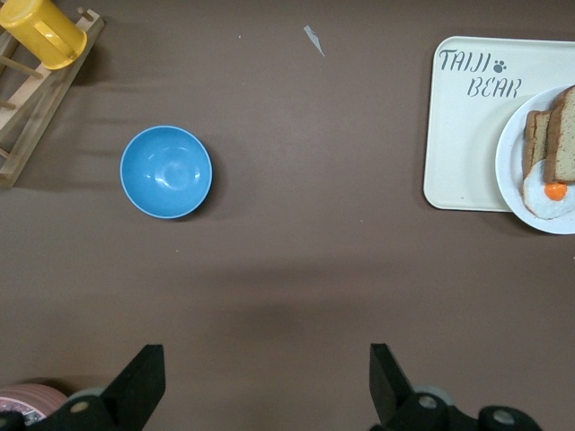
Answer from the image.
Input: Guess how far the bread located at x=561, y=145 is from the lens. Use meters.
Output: about 0.495 meters
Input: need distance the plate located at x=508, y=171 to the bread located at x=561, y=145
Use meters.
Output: about 0.075 meters
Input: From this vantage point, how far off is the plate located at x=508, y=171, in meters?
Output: about 0.543 meters
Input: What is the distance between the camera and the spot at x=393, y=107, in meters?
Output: about 0.544 meters
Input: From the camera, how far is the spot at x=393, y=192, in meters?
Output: about 0.555 meters
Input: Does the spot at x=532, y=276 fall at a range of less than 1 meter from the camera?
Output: yes
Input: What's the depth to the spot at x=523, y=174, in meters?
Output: about 0.547 meters
